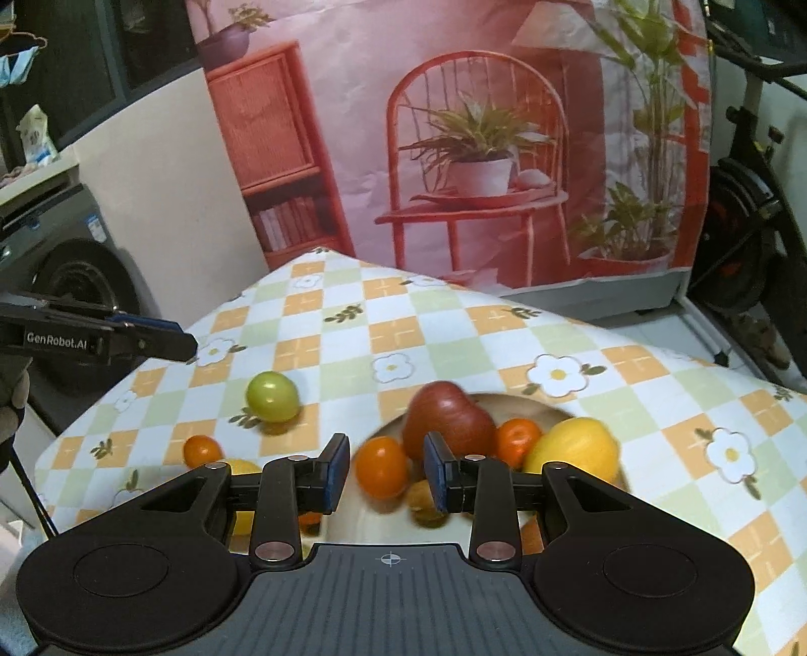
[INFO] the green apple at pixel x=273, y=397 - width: 5 centimetres
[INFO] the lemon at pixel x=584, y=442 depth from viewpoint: 19 centimetres
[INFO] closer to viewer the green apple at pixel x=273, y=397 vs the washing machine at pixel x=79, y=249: the green apple
